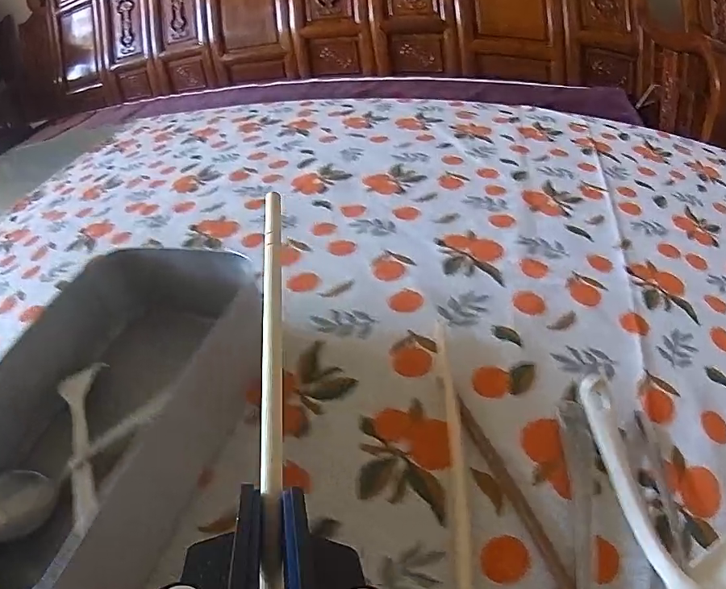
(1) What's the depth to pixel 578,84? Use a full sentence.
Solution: Relative to the camera, pixel 578,84 sits at a depth of 107.8 cm.
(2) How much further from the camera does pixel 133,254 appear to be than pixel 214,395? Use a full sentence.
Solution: Relative to the camera, pixel 133,254 is deeper than pixel 214,395 by 7.0 cm.
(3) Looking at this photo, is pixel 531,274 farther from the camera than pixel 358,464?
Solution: Yes
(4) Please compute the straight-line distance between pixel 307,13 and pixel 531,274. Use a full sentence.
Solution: From pixel 307,13 to pixel 531,274 it is 119.9 cm.
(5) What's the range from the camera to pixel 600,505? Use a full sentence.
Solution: Pixel 600,505 has a depth from the camera of 18.8 cm.
